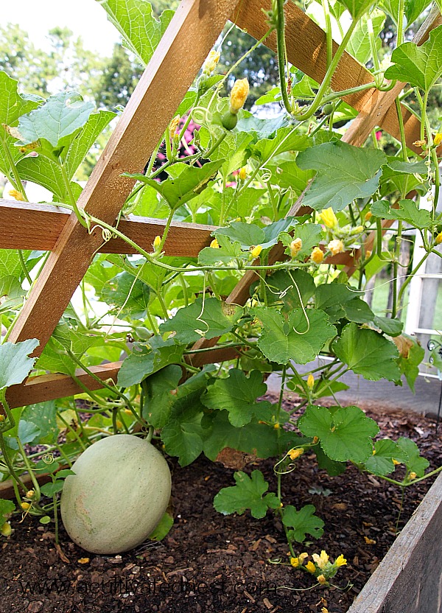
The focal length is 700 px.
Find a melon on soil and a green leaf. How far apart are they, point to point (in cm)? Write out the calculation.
Melon on soil: at (116, 494), depth ≈ 100.5 cm
Green leaf: at (182, 183), depth ≈ 79.1 cm
Gap across the image ≈ 42.1 cm
Depth gap = 100.5 − 79.1 = 21.4 cm
Distance = √(gap across the image² + depth gap²) = √(42.1² + 21.4²) = 47.2 cm
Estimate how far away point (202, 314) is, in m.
0.996
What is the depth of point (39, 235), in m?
0.780
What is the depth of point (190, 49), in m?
0.773
